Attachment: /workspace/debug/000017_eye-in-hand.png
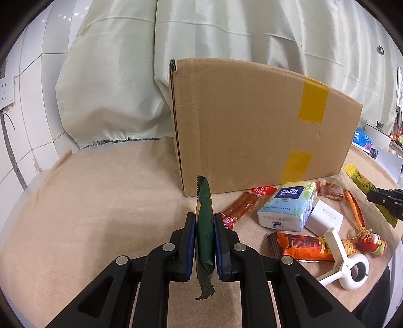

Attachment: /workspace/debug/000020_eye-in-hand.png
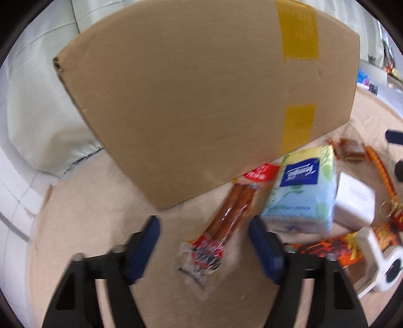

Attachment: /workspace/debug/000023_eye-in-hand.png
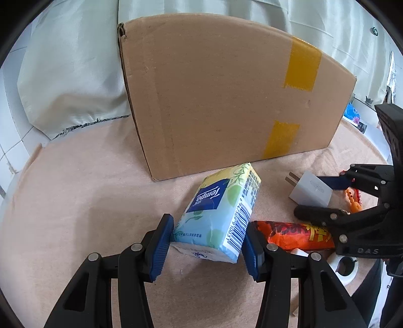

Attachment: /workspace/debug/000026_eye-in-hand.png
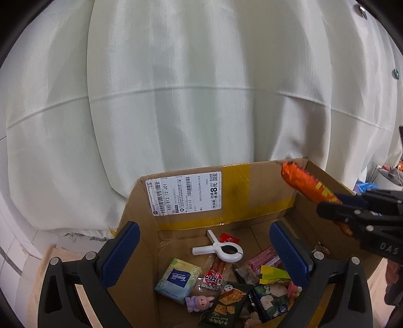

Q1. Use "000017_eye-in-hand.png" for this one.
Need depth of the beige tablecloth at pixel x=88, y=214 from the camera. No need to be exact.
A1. 8 inches.

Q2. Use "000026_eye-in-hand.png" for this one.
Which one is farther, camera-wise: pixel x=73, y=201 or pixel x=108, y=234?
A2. Pixel x=108, y=234 is deeper.

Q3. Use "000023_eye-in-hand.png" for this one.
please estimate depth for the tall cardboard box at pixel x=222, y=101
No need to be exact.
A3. It's about 5 inches away.

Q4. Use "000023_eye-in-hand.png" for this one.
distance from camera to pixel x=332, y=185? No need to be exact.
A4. 7 inches or so.

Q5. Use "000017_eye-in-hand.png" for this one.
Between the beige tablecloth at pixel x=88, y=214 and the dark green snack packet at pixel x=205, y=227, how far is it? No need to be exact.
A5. Roughly 8 inches.

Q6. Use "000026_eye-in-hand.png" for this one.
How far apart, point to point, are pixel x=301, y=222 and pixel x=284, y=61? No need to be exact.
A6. Approximately 12 inches.

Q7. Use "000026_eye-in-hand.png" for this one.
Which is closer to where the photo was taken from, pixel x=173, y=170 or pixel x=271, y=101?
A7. Pixel x=271, y=101 is closer to the camera.

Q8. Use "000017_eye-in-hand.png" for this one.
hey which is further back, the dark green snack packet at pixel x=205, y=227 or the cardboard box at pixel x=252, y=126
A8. It's the cardboard box.

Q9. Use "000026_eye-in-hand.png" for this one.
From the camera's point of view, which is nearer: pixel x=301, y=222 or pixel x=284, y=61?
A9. Pixel x=284, y=61, it seems.

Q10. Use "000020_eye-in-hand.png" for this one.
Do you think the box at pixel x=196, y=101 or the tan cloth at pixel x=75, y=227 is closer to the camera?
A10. The box is closer.

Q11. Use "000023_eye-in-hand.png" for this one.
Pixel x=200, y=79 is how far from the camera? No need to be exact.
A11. 4 inches from the camera.

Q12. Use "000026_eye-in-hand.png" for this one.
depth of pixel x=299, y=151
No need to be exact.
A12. Depth: 10 inches.

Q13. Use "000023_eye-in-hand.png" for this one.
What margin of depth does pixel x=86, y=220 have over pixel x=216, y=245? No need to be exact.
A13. The gap is 3 inches.

